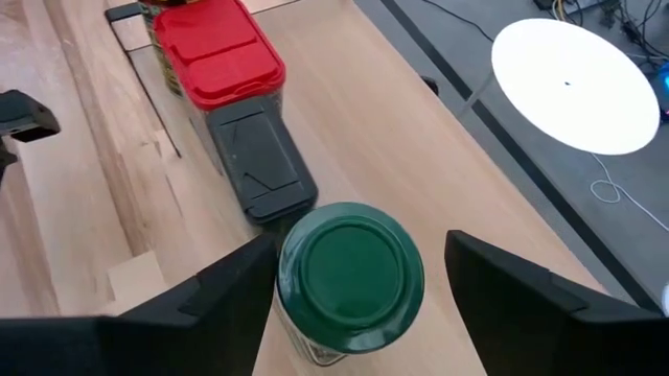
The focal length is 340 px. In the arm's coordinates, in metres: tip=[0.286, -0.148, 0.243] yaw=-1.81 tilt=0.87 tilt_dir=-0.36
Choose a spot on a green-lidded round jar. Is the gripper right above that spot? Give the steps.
Green-lidded round jar: at (350, 274)
Going straight down, the gripper lands at: (365, 246)
Error right in the image ≈ -0.006 m
Error up in the image ≈ -0.011 m
Image right, in the arm's axes = (cos(yaw), sin(yaw)) = (cos(-1.81), sin(-1.81)) = (-0.237, -0.972)
Image up, in the arm's axes = (-sin(yaw), cos(yaw)) = (0.972, -0.237)
Move = error right × image right + error up × image up = -0.006 × (-0.237, -0.972) + (-0.011) × (0.972, -0.237) = (-0.009, 0.008) m
Target = tip + move = (0.286, -0.148) + (-0.009, 0.008) = (0.277, -0.140) m
Distance to move = √((-0.009)² + 0.008²) = 0.012 m
Lined up (within 0.02 m)? 0.012 < 0.02, so yes
